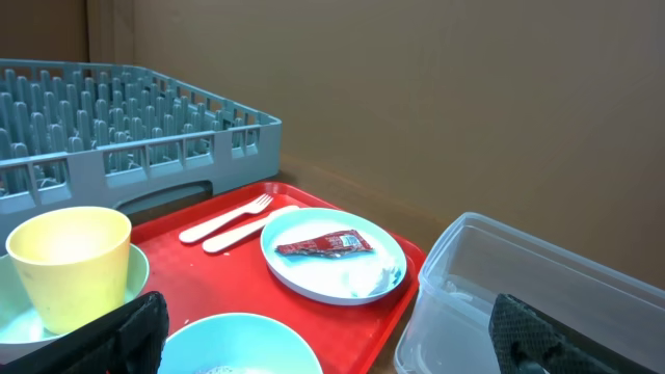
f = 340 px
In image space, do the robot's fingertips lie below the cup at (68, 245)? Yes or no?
Yes.
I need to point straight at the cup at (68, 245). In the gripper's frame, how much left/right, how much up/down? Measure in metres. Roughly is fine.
The alignment correction needed for the cup at (68, 245) in the gripper's frame is 0.21 m to the left and 0.09 m down.
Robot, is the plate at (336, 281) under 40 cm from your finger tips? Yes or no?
Yes
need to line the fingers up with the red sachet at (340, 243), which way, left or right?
Right.
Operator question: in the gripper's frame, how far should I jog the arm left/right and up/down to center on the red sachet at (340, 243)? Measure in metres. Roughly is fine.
You'd move 0.01 m to the right and 0.18 m down.
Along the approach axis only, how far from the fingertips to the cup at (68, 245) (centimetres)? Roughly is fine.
15 cm in the pointing direction.
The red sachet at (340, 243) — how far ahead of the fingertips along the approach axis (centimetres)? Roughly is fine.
Roughly 30 cm ahead of the tips.
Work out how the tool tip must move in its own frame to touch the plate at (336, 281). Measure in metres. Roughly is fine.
In the end effector's own frame, reaching the plate at (336, 281) takes a move of 0.01 m to the right, 0.19 m down and 0.24 m forward.
